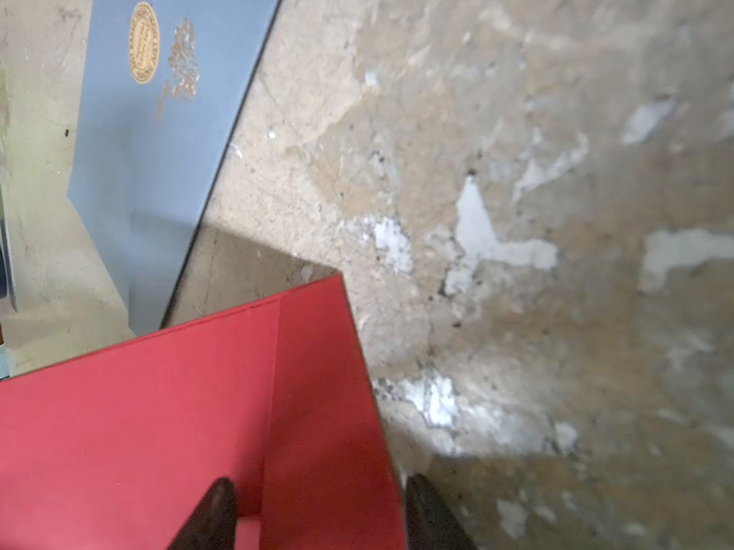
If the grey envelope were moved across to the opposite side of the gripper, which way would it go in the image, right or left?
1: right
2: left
1

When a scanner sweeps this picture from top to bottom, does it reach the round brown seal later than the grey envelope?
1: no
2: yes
1

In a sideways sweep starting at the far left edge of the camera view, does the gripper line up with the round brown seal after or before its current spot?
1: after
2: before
2

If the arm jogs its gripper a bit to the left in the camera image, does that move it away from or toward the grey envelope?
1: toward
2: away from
1

